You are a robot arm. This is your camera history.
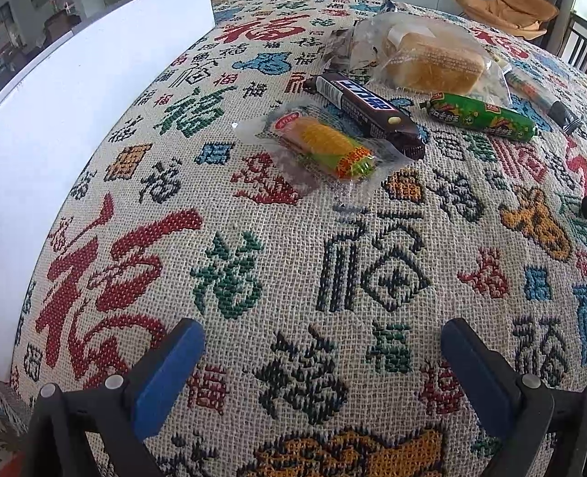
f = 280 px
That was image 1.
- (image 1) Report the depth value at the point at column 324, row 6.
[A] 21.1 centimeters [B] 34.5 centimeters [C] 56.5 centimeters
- B
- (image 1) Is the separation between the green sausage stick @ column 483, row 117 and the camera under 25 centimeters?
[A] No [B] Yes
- B
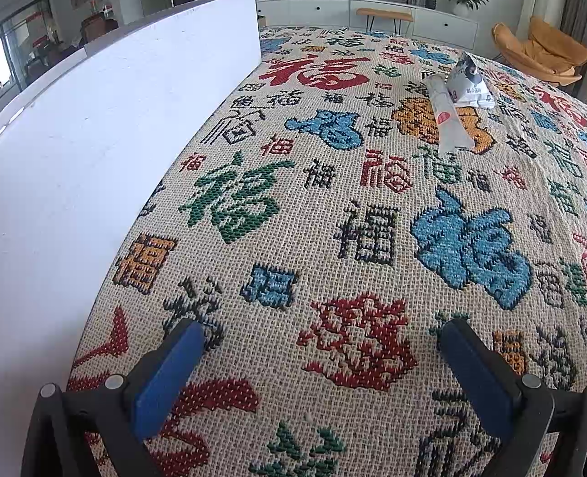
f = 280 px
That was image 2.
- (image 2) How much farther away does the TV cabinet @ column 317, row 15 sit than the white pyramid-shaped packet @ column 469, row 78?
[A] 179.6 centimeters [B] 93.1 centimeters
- A
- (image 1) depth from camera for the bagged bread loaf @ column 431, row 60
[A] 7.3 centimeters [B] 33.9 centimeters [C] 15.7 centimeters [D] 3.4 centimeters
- C
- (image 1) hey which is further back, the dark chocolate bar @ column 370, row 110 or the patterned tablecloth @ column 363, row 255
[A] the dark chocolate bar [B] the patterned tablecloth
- A
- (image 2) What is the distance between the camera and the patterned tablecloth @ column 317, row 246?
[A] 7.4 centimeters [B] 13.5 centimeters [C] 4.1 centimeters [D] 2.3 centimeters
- B
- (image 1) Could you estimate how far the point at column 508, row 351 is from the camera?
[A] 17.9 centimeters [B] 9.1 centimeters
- B
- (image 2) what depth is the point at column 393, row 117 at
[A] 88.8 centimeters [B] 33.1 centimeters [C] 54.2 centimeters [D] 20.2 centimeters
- D
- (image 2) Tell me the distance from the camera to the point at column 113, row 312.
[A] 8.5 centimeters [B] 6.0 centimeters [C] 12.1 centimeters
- C
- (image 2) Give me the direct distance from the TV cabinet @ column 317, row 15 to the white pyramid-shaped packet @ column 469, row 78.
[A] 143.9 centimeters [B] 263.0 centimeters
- B
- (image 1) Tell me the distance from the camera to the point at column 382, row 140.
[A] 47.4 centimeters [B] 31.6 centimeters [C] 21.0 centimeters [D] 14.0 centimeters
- D
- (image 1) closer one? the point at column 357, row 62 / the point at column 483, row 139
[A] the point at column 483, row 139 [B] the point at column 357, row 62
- A
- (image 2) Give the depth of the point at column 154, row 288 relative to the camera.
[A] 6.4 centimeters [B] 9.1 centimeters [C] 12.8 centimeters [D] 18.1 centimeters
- C
